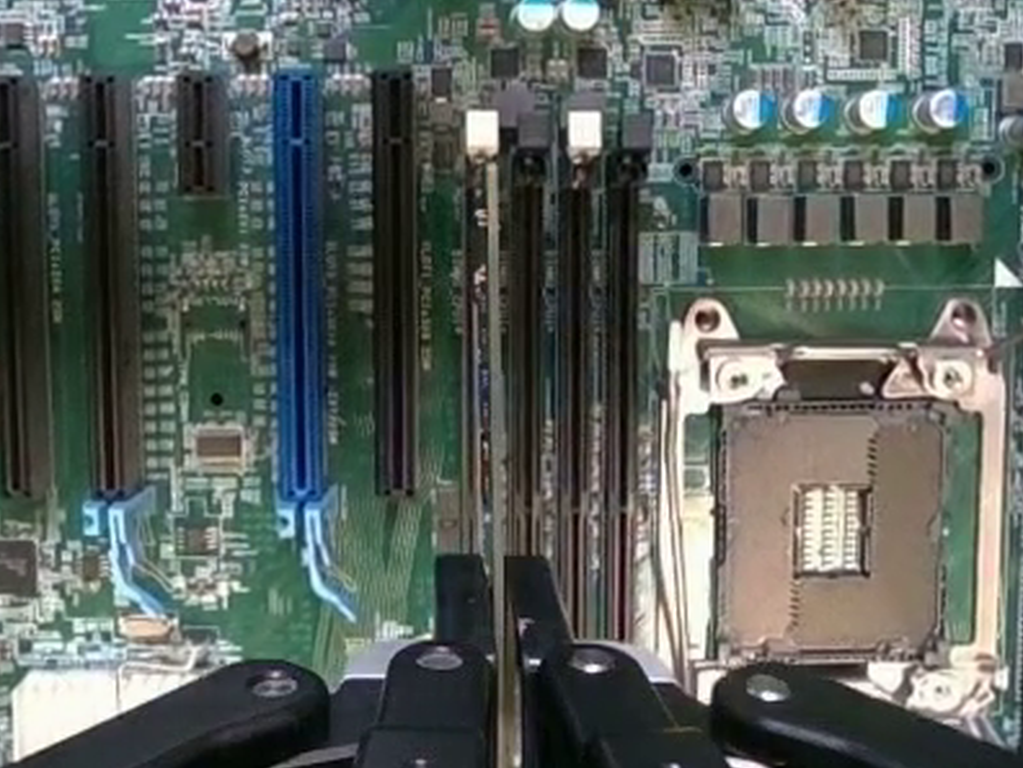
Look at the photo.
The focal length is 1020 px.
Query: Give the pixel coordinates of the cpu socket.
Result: (856, 505)
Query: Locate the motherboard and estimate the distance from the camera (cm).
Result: (238, 420), 22.6 cm
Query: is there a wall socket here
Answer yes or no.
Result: No
